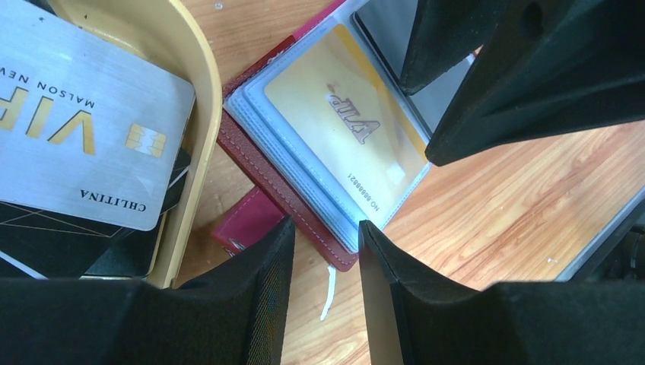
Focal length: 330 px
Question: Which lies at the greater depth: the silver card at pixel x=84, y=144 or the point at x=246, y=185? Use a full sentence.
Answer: Between the silver card at pixel x=84, y=144 and the point at x=246, y=185, the object deeper in the scene is the point at x=246, y=185.

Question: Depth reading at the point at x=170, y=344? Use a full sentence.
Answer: The distance between the camera and the point at x=170, y=344 comes out to 4.1 cm.

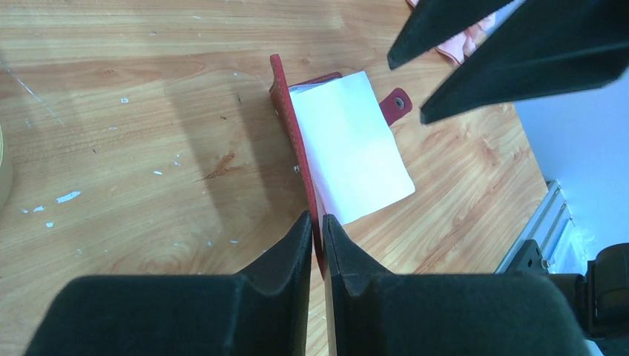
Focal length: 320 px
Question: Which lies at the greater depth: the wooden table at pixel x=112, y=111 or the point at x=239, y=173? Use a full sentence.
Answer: Between the wooden table at pixel x=112, y=111 and the point at x=239, y=173, the object deeper in the scene is the point at x=239, y=173.

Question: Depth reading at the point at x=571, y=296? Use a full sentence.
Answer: The distance between the camera and the point at x=571, y=296 comes out to 30.2 cm.

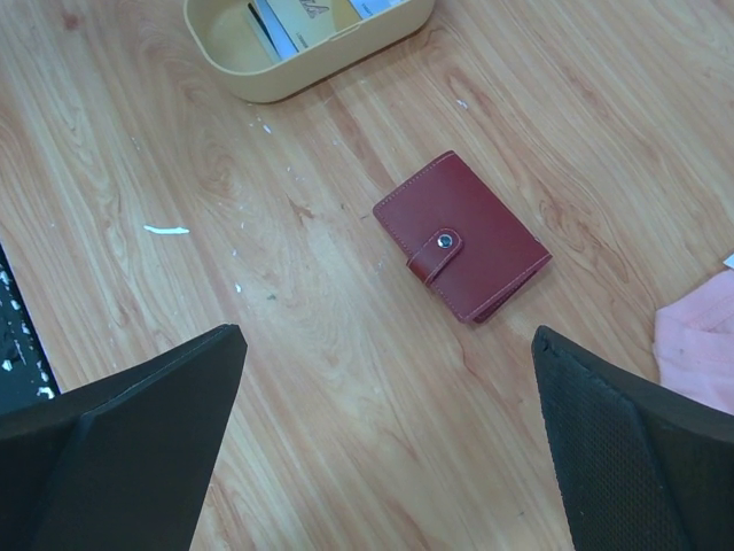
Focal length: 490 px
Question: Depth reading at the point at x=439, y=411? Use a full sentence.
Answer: The distance between the camera and the point at x=439, y=411 comes out to 32.6 cm.

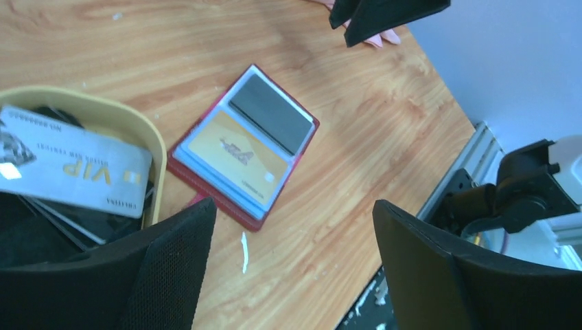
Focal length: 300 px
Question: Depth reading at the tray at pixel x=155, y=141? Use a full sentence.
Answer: The distance between the camera and the tray at pixel x=155, y=141 comes out to 21.2 cm.

